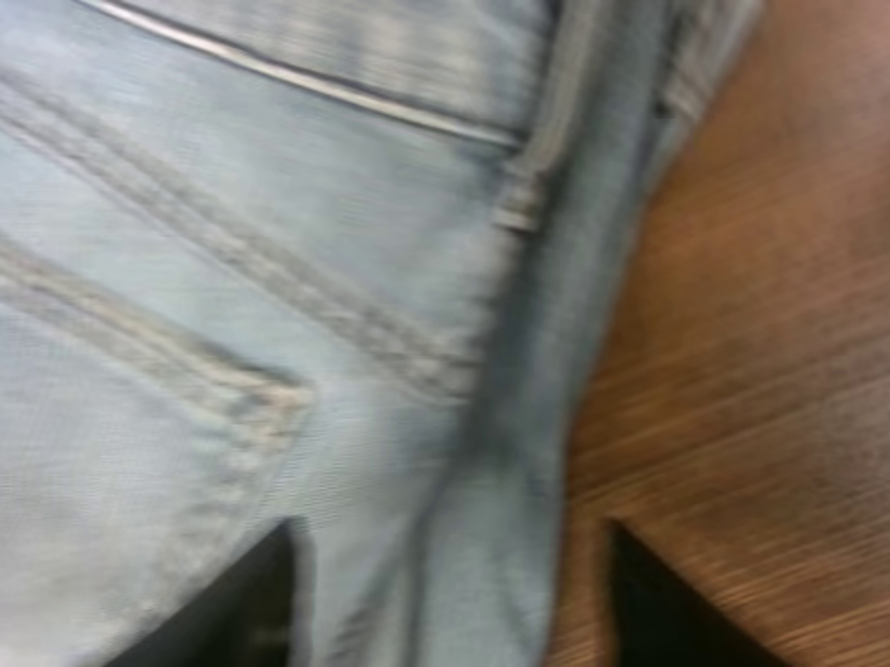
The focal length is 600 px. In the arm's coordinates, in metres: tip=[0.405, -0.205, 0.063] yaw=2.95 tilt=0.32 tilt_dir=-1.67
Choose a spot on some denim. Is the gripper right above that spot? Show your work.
Denim: at (247, 219)
Going straight down, the gripper lands at: (462, 413)
Offset right in the image: about -0.062 m
Offset up in the image: about 0.055 m
Image right, in the arm's axes = (cos(yaw), sin(yaw)) = (cos(2.95), sin(2.95)) = (-0.982, 0.190)
Image up, in the arm's axes = (-sin(yaw), cos(yaw)) = (-0.190, -0.982)
Move = offset right * image right + offset up * image up = -0.062 * (-0.982, 0.190) + 0.055 * (-0.190, -0.982) = (0.050, -0.066) m
Target = tip + move = (0.405, -0.205) + (0.050, -0.066) = (0.455, -0.271) m
Distance to move = sqrt(0.050^2 + (-0.066)^2) = 0.083 m
Lined up (within 0.02 m)? 0.083 >= 0.02, so no
